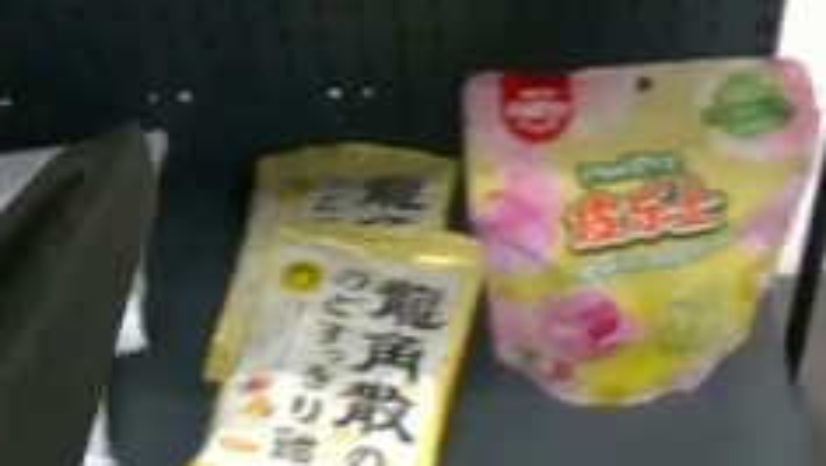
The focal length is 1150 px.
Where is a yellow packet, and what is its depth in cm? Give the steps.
Pixel: (330, 418)
Edges: (246, 343), (450, 393)
Size in pixels = sqrt((450 - 246)^2 + (393 - 343)^2) = 210 px
Actual size: about 12.2 cm
Depth = focal length * actual size / size in pixels = 1150 * 12.2 / 210 = 66.8 cm
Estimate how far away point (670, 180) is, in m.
0.571
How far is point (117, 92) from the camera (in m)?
0.778
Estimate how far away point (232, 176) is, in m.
0.798
